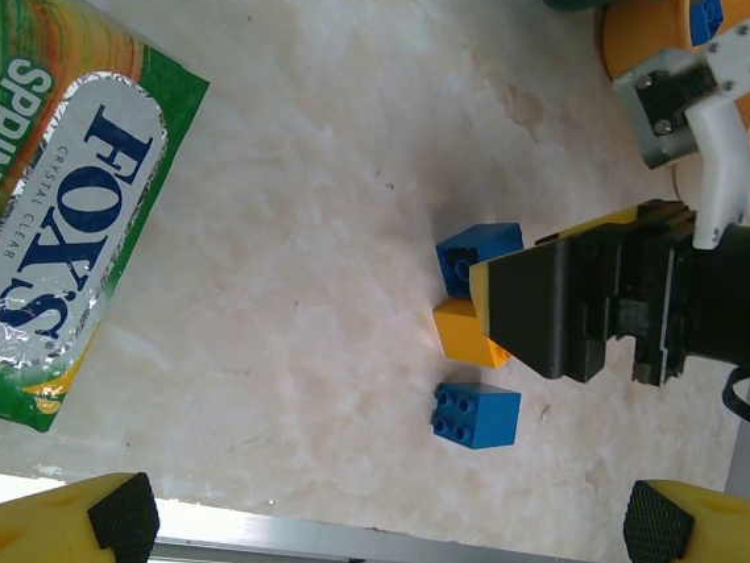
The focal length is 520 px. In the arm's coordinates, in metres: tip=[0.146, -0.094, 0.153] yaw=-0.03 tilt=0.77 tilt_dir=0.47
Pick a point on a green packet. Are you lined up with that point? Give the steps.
Green packet: pixel (83, 110)
Where the gripper would land if it went straight down: (149, 365)
Error right in the image: about -0.024 m
Error up in the image: about 0.089 m
Image right, in the arm's axes = (cos(yaw), sin(yaw)) = (cos(-0.03), sin(-0.03)) = (1.000, -0.030)
Image up, in the arm's axes = (-sin(yaw), cos(yaw)) = (0.030, 1.000)
Move = error right * image right + error up * image up = -0.024 * (1.000, -0.030) + 0.089 * (0.030, 1.000) = (-0.021, 0.090) m
New position = tip + move = (0.146, -0.094) + (-0.021, 0.090) = (0.125, -0.004) m
Distance to move = sqrt((-0.021)^2 + 0.090^2) = 0.092 m
Lined up (within 0.02 m)? 0.092 >= 0.02, so no
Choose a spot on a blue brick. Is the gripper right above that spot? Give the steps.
Blue brick: pixel (476, 417)
Where the gripper would land if it went straight down: (149, 365)
Error right in the image: about 0.160 m
Error up in the image: about -0.044 m
Image right, in the arm's axes = (cos(yaw), sin(yaw)) = (cos(-0.03), sin(-0.03)) = (1.000, -0.030)
Image up, in the arm's axes = (-sin(yaw), cos(yaw)) = (0.030, 1.000)
Move = error right * image right + error up * image up = 0.160 * (1.000, -0.030) + (-0.044) * (0.030, 1.000) = (0.159, -0.049) m
New position = tip + move = (0.146, -0.094) + (0.159, -0.049) = (0.305, -0.143) m
Distance to move = sqrt(0.159^2 + (-0.049)^2) = 0.166 m
Lined up (within 0.02 m)? 0.166 >= 0.02, so no
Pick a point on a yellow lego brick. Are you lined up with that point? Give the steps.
Yellow lego brick: pixel (467, 344)
Where the gripper would land if it went straight down: (149, 365)
Error right in the image: about 0.162 m
Error up in the image: about -0.005 m (measured in the arm's xy plane; from this camera angle, the point appears above the landing spot)
Image right, in the arm's axes = (cos(yaw), sin(yaw)) = (cos(-0.03), sin(-0.03)) = (1.000, -0.030)
Image up, in the arm's axes = (-sin(yaw), cos(yaw)) = (0.030, 1.000)
Move = error right * image right + error up * image up = 0.162 * (1.000, -0.030) + (-0.005) * (0.030, 1.000) = (0.162, -0.010) m
New position = tip + move = (0.146, -0.094) + (0.162, -0.010) = (0.308, -0.104) m
Distance to move = sqrt(0.162^2 + (-0.010)^2) = 0.162 m
Lined up (within 0.02 m)? 0.162 >= 0.02, so no
